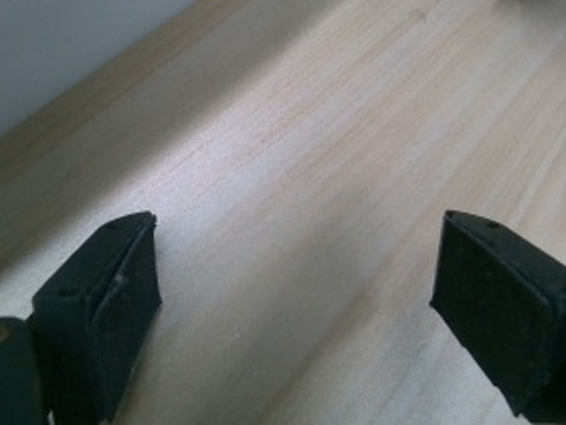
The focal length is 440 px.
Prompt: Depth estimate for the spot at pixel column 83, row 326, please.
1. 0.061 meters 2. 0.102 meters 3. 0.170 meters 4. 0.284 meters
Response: 1.

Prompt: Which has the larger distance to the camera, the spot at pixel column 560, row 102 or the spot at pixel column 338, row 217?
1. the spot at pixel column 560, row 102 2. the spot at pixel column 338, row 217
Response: 1.

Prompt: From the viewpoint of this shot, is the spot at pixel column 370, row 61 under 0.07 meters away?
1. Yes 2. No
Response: 2.

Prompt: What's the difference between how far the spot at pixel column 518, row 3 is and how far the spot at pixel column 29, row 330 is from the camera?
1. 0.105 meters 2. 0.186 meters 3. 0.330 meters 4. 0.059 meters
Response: 1.

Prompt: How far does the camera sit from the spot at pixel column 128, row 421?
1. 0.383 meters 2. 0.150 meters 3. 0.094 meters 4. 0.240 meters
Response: 3.

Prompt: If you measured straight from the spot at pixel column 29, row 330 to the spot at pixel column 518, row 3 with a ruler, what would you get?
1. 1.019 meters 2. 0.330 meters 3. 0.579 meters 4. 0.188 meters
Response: 4.

